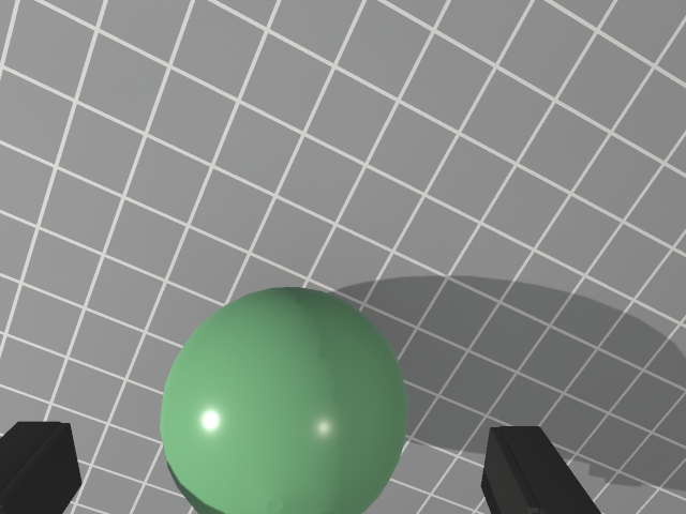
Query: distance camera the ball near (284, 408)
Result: I'd say 82 mm.
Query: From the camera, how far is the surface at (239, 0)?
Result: 106 mm from the camera.
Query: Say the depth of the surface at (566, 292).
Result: 133 mm or so.
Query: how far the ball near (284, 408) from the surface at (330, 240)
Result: Approximately 55 mm.
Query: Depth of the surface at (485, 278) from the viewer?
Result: It's about 130 mm away.
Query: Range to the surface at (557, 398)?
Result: That's 145 mm.
